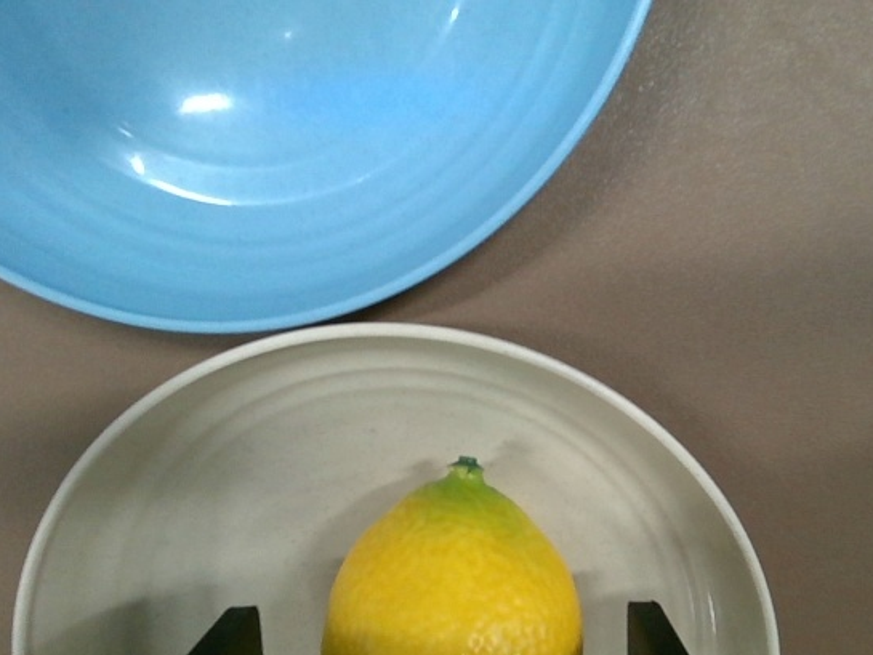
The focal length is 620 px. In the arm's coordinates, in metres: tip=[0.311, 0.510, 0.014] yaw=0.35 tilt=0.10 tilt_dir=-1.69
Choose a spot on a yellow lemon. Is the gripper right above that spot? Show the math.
Yellow lemon: pixel (452, 633)
Spot straight below the gripper: (447, 612)
Offset right in the picture ≈ 0.005 m
Offset up in the picture ≈ 0.020 m (measured parallel to the ground, though from here the point appears below the landing spot)
Picture right, in the arm's axes = (cos(yaw), sin(yaw)) = (cos(0.35), sin(0.35)) = (0.939, 0.343)
Picture up, in the arm's axes = (-sin(yaw), cos(yaw)) = (-0.343, 0.939)
Move = offset right × picture right + offset up × picture up = 0.005 × (0.939, 0.343) + 0.020 × (-0.343, 0.939) = (-0.002, 0.020) m
Target = tip + move = (0.311, 0.510) + (-0.002, 0.020) = (0.309, 0.530) m
Length of the move = √((-0.002)² + 0.020²) = 0.02010 m
Lined up (within 0.02 m)? 0.02010 ≥ 0.02, so no
